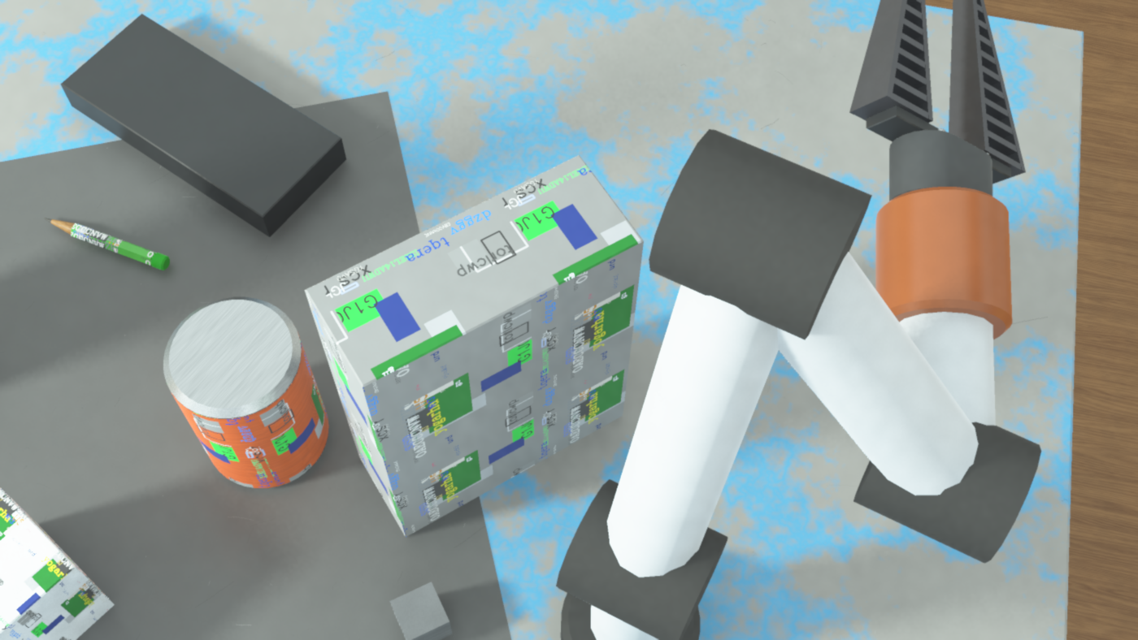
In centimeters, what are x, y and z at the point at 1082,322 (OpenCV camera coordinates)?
(65.2, 0.4, 165.6)

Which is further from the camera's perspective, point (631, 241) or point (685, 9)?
point (685, 9)

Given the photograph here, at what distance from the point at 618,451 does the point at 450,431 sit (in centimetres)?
14.9

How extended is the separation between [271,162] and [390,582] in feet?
0.96

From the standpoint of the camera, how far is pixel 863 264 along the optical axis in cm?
86.4

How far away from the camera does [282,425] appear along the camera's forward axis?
0.72m

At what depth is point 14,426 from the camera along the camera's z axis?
80.0 cm

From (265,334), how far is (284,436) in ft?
0.20

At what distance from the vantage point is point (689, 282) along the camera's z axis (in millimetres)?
481

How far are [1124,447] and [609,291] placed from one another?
114.1cm

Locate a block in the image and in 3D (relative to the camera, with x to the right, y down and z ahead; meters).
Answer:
(421, 615), at (-0.082, 0.164, 0.722)

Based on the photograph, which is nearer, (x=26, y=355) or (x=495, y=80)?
(x=26, y=355)

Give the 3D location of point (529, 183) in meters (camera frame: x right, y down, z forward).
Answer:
(-0.019, -0.068, 0.644)

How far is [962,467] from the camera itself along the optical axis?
1.839ft

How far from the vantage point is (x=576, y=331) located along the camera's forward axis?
0.67 metres

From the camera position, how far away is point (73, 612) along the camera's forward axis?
0.71 m

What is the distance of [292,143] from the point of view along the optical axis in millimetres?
873

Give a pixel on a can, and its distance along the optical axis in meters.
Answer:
(247, 391), 0.692 meters

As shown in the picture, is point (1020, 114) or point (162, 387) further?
point (1020, 114)
